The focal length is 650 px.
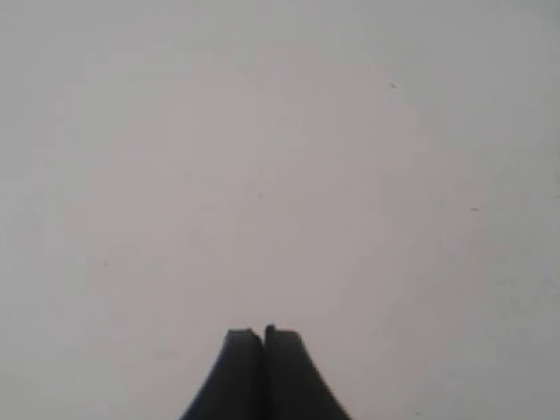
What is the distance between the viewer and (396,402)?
242mm

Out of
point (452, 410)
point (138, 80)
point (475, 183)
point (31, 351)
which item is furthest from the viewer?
point (138, 80)

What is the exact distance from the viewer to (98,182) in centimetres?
36.7

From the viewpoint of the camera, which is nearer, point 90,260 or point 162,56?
point 90,260

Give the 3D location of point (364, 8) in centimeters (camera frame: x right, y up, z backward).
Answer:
(6.2, 14.8, -48.2)

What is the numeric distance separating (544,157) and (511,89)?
0.063 meters

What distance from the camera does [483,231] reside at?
0.301 meters

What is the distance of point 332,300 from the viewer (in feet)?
0.923

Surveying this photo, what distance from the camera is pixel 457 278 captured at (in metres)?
0.283

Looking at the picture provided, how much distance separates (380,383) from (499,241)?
0.091 metres

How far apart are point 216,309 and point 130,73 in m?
0.236

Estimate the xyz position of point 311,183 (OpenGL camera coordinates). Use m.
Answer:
(0.017, 0.014, -0.341)

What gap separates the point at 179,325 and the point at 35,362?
63 mm

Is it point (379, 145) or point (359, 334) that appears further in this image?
point (379, 145)

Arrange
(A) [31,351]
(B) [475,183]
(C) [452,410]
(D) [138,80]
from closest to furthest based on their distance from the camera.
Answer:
(C) [452,410]
(A) [31,351]
(B) [475,183]
(D) [138,80]

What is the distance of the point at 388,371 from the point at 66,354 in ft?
0.444

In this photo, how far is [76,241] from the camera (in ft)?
1.085

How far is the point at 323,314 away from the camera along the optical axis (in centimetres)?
27.6

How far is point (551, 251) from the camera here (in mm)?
287

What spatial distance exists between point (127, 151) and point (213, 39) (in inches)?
5.45

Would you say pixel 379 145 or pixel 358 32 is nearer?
pixel 379 145

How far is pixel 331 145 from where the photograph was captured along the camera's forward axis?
1.196ft

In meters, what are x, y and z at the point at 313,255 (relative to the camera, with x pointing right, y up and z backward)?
(0.015, -0.021, -0.303)
